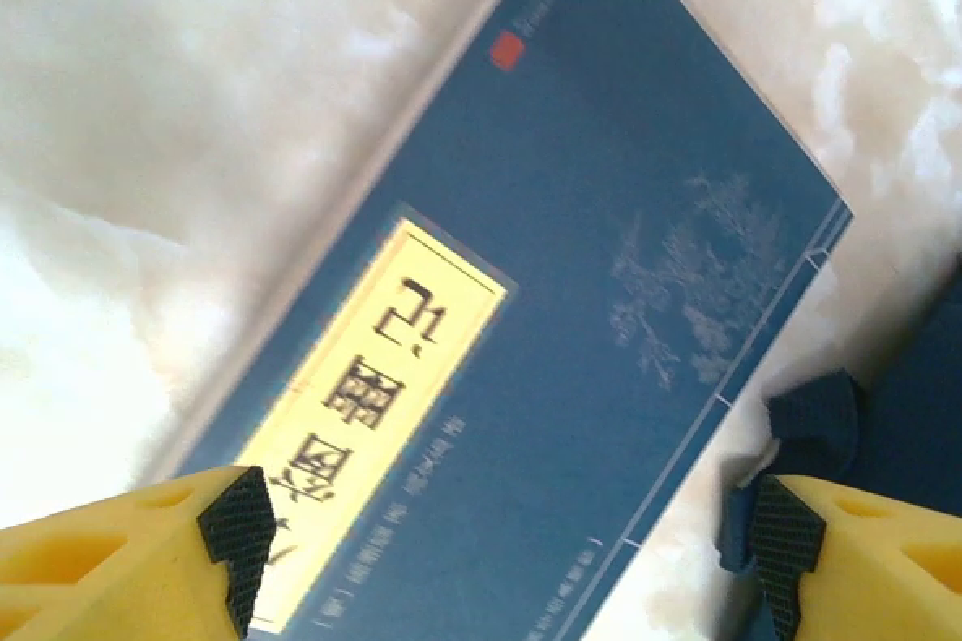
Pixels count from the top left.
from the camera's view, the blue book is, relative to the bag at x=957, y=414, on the left.
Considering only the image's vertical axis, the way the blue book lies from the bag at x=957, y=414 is up.
